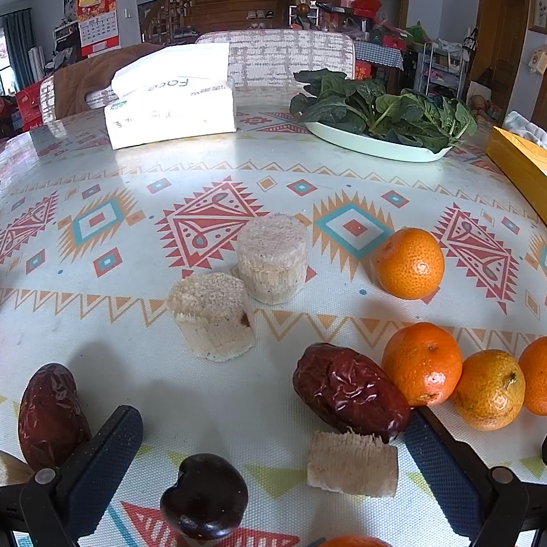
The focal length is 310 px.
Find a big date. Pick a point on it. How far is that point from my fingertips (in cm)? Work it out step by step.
Where the fingertips would meet: pixel (274, 399), depth: about 13.1 cm
Big date: pixel (338, 382), depth: about 9.9 cm
Ahead = object depth - fingertip depth = 9.9 - 13.1 = -3.2 cm
Right of the fingertips: about 2.1 cm
Down from the fingertips: about -1.4 cm
Distance = sqrt(ahead^2 + right^2 + down^2) = sqrt((-3.2)^2 + 2.1^2 + (-1.4)^2) = 4.1 cm
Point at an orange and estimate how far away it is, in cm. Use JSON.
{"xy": [421, 359], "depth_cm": 10.0}
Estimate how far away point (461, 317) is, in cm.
14.5
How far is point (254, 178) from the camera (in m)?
0.223
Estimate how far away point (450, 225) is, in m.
0.194
